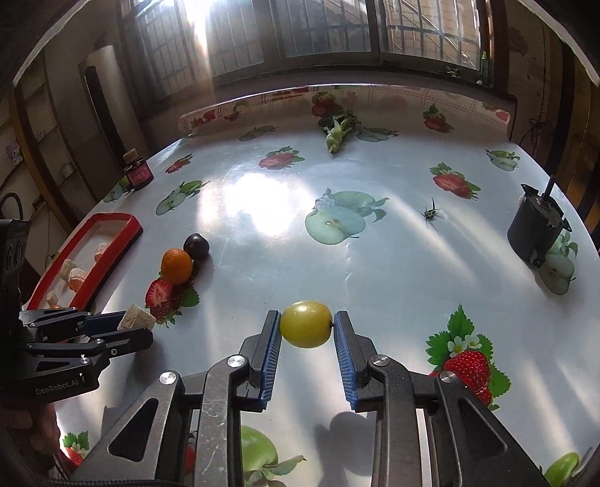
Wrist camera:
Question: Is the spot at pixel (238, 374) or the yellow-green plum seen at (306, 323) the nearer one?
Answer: the spot at pixel (238, 374)

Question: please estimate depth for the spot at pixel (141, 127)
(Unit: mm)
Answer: roughly 1452 millimetres

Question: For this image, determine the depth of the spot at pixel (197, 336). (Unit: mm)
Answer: roughly 166 millimetres

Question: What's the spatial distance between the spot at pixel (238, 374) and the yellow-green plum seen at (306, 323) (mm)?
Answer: roughly 44 millimetres

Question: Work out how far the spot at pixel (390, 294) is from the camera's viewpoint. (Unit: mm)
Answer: roughly 169 millimetres

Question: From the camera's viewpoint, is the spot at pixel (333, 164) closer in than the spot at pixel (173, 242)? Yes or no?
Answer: no

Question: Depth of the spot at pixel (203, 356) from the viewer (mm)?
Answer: roughly 154 millimetres

